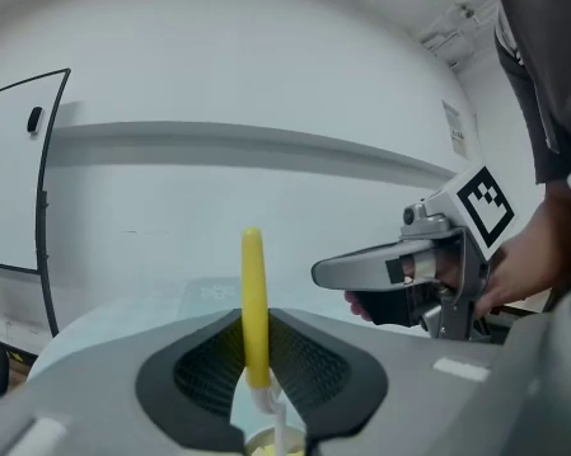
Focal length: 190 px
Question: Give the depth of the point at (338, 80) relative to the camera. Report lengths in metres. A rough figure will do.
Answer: Approximately 1.00 metres.

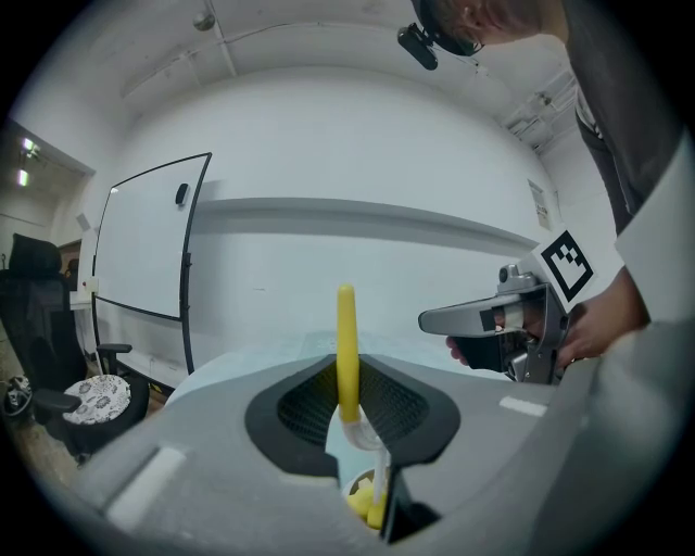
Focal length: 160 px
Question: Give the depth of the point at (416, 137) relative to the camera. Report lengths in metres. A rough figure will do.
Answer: Approximately 0.95 metres.

